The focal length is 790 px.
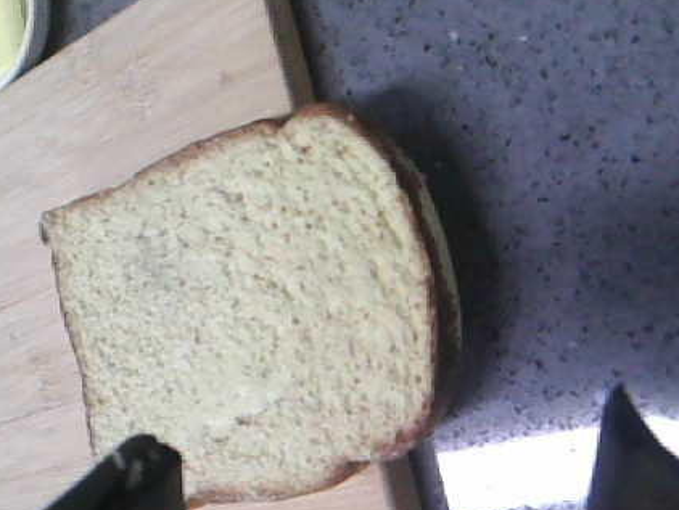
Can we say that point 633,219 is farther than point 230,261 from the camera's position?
No

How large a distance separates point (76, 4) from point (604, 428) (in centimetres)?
29.4

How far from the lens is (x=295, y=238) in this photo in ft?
0.753

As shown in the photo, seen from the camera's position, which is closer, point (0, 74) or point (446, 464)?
point (446, 464)

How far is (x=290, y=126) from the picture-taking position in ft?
0.753

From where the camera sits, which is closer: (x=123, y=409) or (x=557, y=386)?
(x=557, y=386)

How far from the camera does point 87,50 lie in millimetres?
303

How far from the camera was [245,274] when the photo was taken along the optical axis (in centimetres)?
23.9

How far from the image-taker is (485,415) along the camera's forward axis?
0.235 metres

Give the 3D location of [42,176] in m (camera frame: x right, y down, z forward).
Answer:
(-0.117, -0.031, 0.318)

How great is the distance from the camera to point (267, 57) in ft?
0.845

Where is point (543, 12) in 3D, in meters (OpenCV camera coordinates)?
(0.058, -0.069, 0.227)

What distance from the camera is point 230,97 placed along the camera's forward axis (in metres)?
0.266

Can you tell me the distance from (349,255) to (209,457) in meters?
0.081

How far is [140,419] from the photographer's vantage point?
26.4 cm

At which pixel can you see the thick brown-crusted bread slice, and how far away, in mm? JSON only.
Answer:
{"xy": [259, 306], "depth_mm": 236}

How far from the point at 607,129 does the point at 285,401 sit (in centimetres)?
11.9

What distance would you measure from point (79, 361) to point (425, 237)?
0.457ft
